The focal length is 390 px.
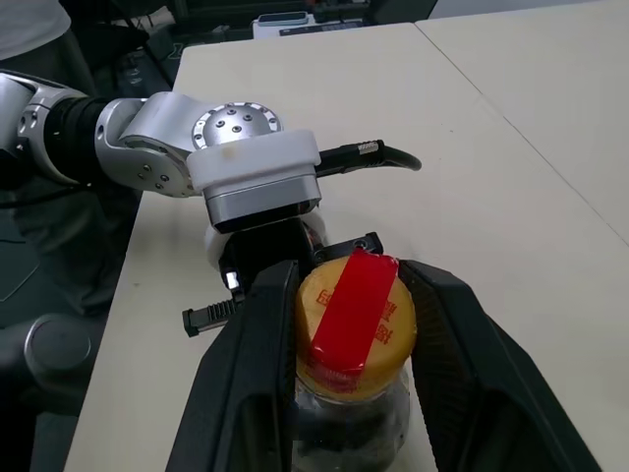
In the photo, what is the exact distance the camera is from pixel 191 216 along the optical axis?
33.8 cm

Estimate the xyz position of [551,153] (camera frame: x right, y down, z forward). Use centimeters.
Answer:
(22.5, -7.7, 35.8)

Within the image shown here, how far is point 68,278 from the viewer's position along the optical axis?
926mm

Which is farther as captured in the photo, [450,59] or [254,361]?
[450,59]

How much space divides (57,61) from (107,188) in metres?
0.772

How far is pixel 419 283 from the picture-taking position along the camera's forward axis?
82mm

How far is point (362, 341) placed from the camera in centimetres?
7.9

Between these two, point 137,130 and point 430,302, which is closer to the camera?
point 430,302

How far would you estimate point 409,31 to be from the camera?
0.580 meters

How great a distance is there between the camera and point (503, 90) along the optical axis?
0.441m

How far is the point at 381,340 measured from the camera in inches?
3.06

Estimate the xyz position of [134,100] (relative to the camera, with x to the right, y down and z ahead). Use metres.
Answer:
(-0.112, -0.087, 0.246)

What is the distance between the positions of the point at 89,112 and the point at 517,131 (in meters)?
0.375

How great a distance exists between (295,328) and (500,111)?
0.418 m

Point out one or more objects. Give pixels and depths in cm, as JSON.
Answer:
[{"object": "red label strip", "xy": [351, 308], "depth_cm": 7.9}]

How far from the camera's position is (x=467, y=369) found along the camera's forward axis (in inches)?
2.47

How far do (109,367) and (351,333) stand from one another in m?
0.241

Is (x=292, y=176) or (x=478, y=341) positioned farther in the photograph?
(x=292, y=176)
